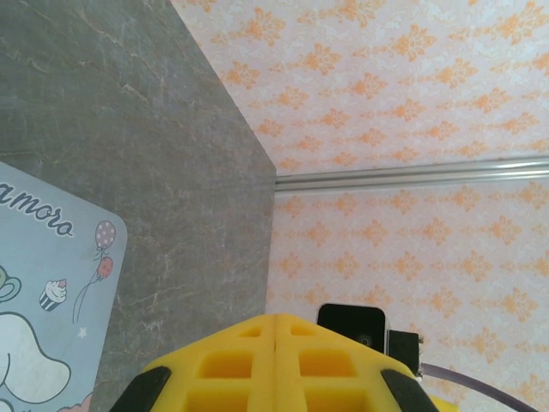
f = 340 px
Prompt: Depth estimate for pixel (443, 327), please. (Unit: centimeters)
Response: Somewhere near 62.9 cm.

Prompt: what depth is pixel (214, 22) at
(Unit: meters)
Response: The camera is 0.442 m from pixel (214, 22).

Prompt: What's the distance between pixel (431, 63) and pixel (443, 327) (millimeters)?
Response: ~468 mm

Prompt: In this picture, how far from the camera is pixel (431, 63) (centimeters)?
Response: That's 47.8 cm.

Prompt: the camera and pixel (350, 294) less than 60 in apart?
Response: yes

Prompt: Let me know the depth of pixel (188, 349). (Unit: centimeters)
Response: Roughly 7.1 cm.

